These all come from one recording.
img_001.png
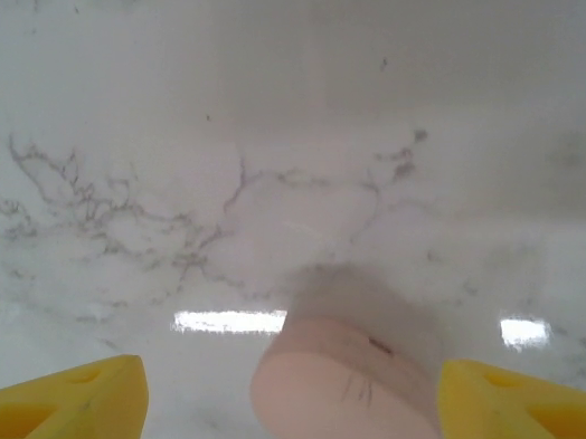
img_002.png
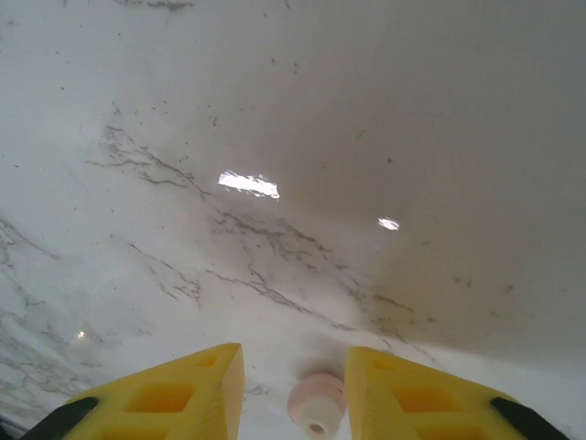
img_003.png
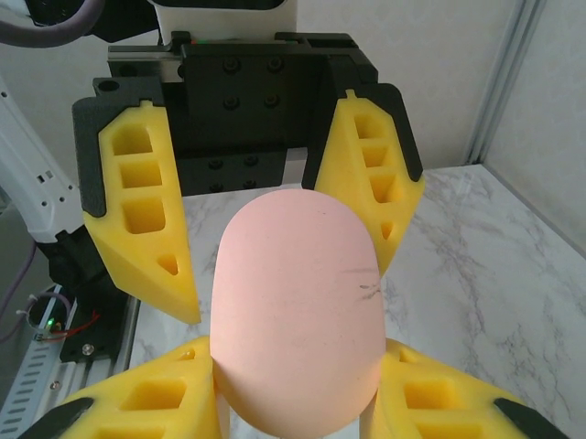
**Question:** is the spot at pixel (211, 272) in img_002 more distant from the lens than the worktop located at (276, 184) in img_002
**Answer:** yes

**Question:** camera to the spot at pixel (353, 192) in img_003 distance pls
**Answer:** 12.1 centimetres

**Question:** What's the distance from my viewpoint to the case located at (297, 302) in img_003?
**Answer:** 8.2 centimetres

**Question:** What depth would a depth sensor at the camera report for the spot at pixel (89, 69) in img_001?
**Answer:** 14.2 centimetres

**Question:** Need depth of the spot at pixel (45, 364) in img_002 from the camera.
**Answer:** 19.8 centimetres

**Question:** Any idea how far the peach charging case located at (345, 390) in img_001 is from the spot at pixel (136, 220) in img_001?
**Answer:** 9.1 centimetres

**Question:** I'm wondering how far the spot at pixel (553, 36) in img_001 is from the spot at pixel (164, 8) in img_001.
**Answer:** 10.5 centimetres

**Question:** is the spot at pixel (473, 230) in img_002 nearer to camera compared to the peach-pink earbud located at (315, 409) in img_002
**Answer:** yes

